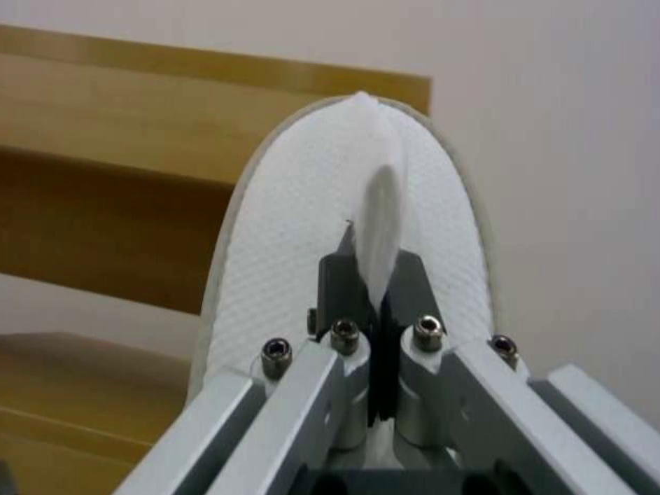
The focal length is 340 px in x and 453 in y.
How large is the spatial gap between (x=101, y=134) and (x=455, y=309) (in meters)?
0.348

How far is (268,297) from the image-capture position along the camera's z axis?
0.504ft

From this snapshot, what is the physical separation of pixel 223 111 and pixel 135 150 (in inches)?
3.50

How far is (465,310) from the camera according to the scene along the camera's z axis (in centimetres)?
14.7

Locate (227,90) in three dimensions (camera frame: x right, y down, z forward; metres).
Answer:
(-0.100, -0.114, 0.329)

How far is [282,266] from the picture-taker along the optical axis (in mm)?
160

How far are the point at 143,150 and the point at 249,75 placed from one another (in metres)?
0.115

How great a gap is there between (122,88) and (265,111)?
146mm

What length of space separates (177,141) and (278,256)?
21.7cm

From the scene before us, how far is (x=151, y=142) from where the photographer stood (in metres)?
0.325

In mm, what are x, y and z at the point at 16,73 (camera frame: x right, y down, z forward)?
(-318, -133, 345)

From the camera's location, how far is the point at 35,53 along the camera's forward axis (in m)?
0.347

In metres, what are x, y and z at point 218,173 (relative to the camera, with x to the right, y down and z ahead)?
(-0.104, -0.052, 0.317)

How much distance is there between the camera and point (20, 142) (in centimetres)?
33.5

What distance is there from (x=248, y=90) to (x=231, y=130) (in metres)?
0.034

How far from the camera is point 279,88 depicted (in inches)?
12.82

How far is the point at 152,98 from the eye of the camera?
33.2cm

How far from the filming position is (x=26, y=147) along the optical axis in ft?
1.094
